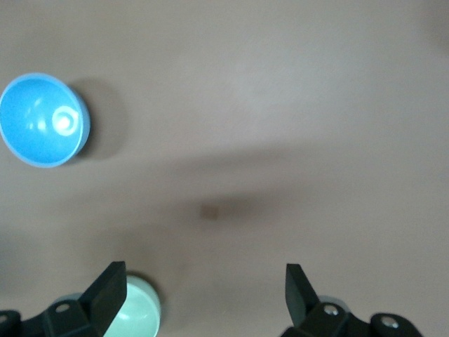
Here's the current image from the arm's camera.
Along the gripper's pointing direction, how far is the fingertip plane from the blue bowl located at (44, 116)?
0.285 m
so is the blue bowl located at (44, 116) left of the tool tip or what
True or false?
true
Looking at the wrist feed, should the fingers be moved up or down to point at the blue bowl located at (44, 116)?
up
